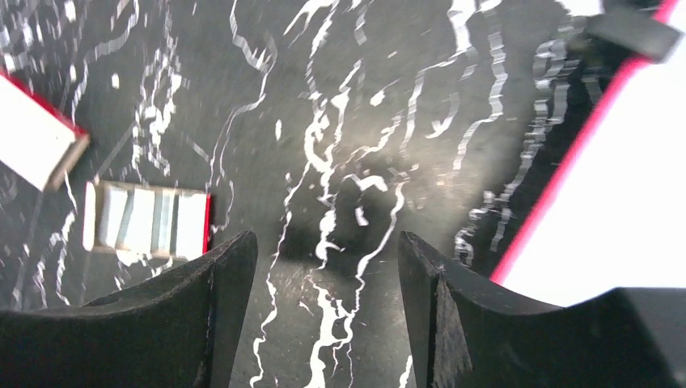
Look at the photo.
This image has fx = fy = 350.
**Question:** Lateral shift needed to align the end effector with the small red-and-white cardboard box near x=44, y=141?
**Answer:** 16.3 cm to the left

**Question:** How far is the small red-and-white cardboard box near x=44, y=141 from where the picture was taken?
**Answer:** Around 19.9 cm

